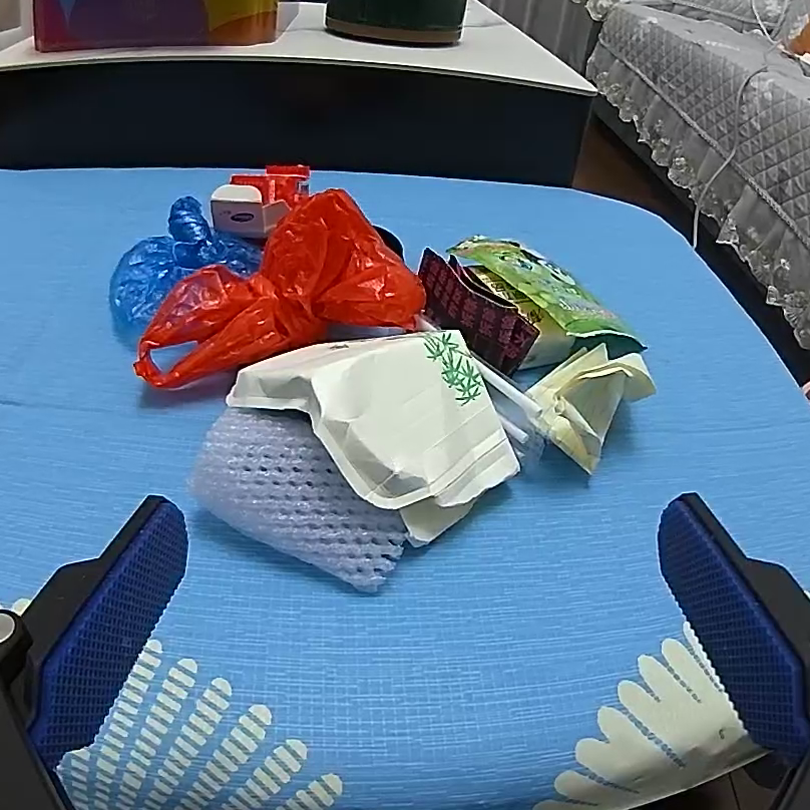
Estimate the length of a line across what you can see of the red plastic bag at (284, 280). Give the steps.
Physical size ≈ 12.3 cm
Edge pixels: (156, 313), (395, 252)
Size in the image = √((395 - 156)² + (313 - 252)²) = 247 px
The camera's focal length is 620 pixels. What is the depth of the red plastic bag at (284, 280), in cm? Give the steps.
Distance from the camera = focal length × physical size / size in the image = 620 × 12.3 / 247 = 30.9 cm
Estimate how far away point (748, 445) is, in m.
0.314
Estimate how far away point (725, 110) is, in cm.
108.4
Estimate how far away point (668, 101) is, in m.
1.313
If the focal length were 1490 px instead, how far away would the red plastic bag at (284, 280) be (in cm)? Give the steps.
Distance from the camera = focal length × physical size / size in the image = 1490 × 12.3 / 247 = 74.2 cm
